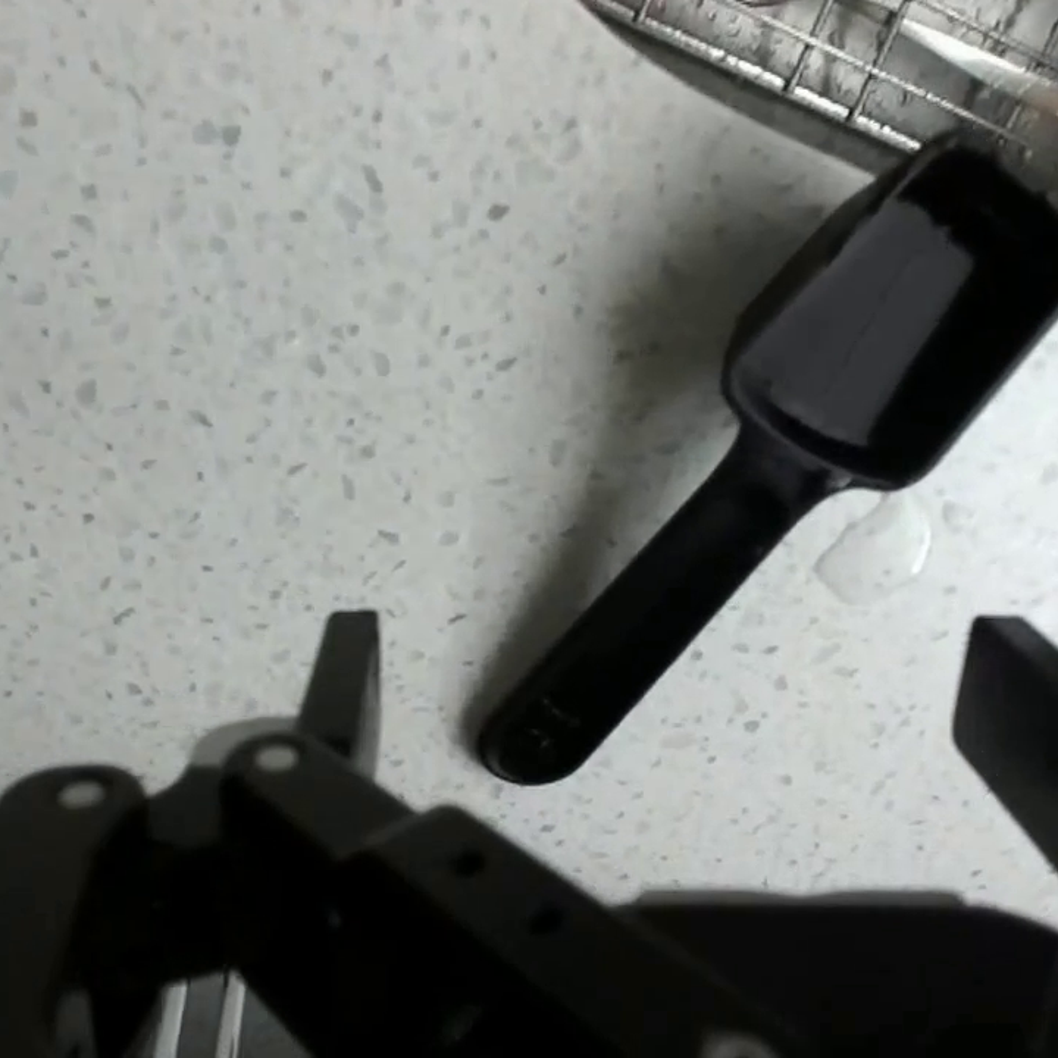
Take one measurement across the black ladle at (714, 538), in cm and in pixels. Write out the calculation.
Physical span ~ 14.4 cm
Edge pixels: (513, 781), (1013, 178)
Span in the image = sqrt((1013 - 513)**2 + (781 - 178)**2) = 783 px
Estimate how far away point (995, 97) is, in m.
0.404
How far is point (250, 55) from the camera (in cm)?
17.0
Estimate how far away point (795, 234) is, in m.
0.192
